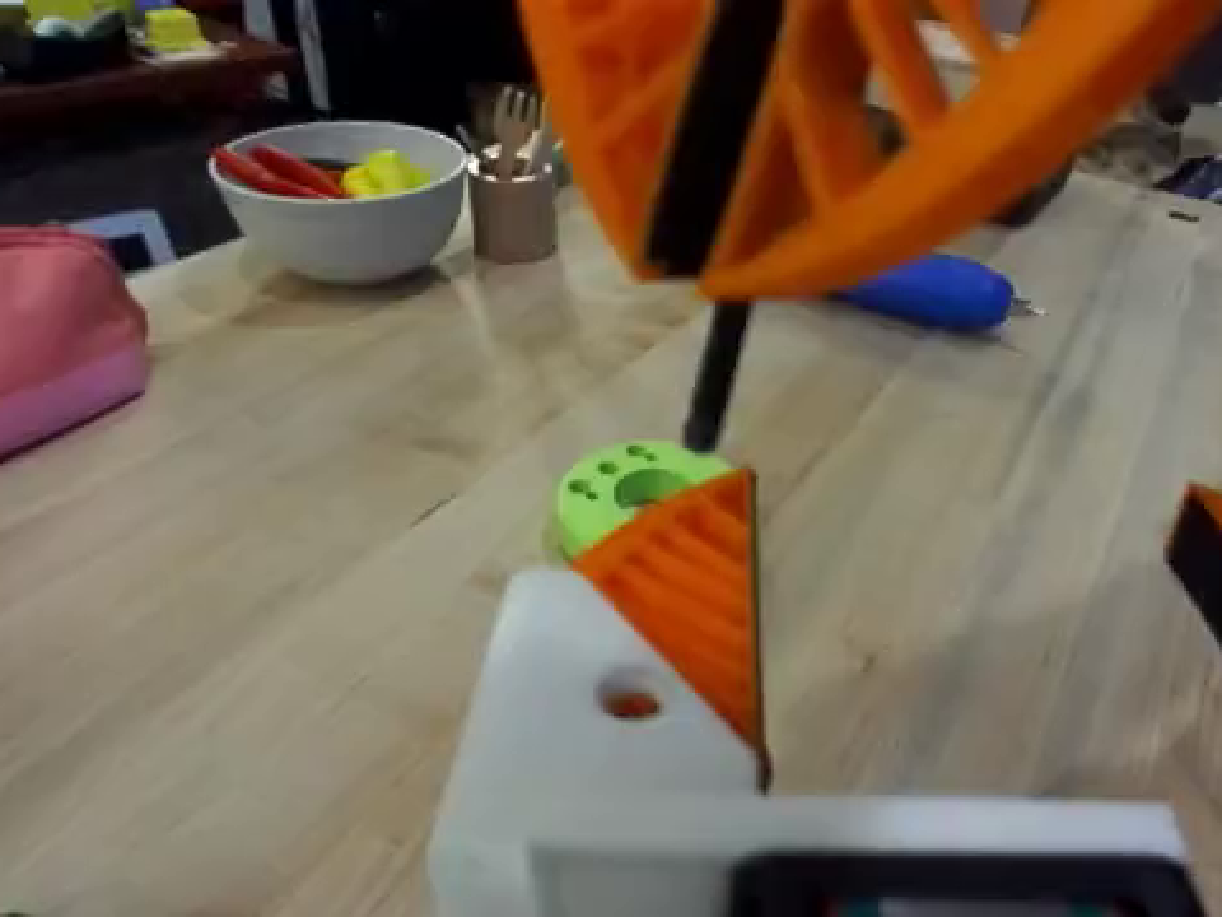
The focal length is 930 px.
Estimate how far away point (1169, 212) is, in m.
0.845
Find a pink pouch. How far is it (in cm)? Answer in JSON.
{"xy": [47, 365], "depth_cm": 44.1}
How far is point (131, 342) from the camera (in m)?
0.481
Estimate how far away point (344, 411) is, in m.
0.490
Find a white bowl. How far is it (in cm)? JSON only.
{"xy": [362, 240], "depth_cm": 55.6}
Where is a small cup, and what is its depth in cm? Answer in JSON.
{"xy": [515, 215], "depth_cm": 63.0}
